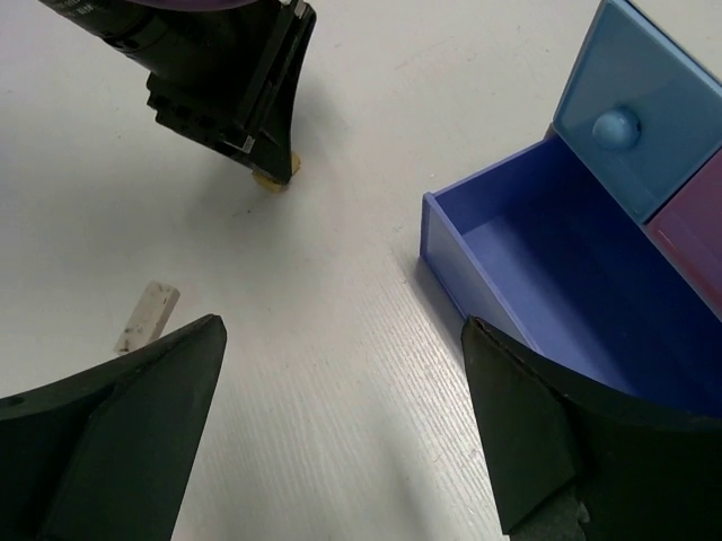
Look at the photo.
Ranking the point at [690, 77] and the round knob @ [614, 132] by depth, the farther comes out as the round knob @ [614, 132].
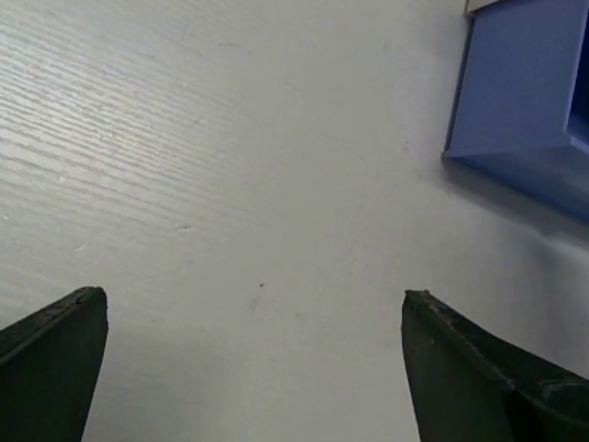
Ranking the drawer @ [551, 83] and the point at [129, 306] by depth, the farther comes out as the drawer @ [551, 83].
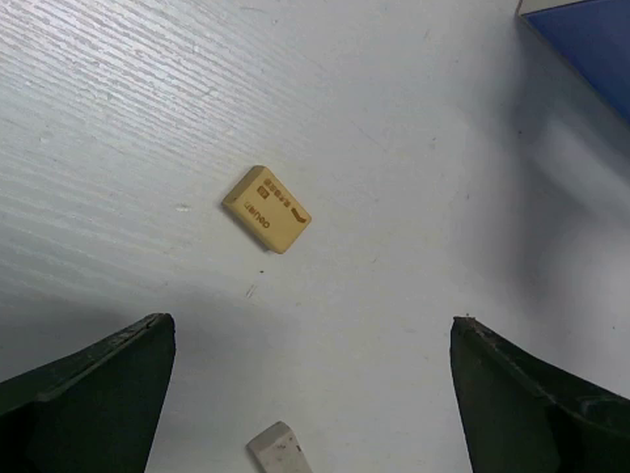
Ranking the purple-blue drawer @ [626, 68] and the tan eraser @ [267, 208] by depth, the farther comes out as the purple-blue drawer.
